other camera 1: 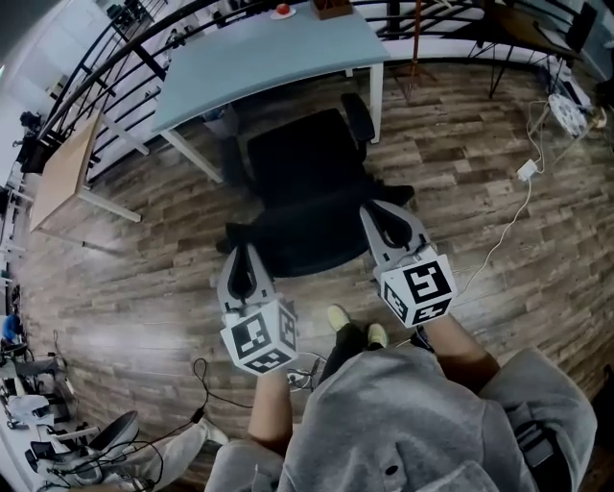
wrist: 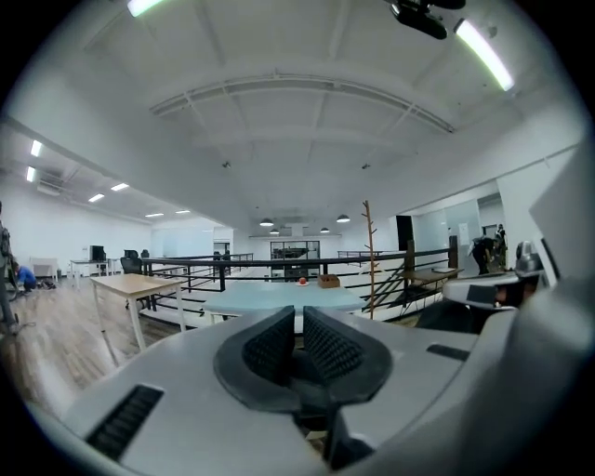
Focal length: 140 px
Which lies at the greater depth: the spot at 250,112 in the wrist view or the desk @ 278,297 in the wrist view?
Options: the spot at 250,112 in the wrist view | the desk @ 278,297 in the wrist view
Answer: the spot at 250,112 in the wrist view
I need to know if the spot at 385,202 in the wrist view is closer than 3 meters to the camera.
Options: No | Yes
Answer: No
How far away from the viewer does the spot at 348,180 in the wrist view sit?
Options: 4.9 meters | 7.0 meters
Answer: 4.9 meters
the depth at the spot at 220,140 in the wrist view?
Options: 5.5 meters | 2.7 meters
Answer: 2.7 meters
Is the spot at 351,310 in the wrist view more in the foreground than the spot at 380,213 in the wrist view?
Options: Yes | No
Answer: Yes
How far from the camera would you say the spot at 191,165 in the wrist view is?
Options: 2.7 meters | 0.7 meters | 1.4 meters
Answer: 2.7 meters
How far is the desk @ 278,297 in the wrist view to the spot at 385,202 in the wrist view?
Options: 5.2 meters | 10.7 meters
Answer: 5.2 meters
